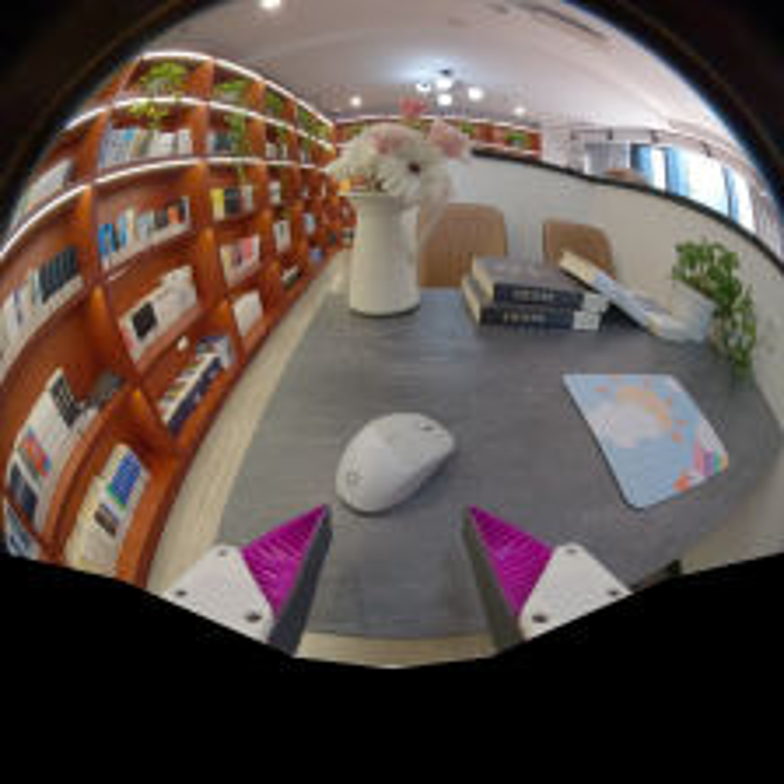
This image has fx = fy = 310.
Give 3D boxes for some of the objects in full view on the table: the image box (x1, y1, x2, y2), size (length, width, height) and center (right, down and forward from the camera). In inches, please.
1. white computer mouse: [336, 413, 455, 511], [3.8, 2.3, 1.6], [0.1, 2.2, 9.5] in

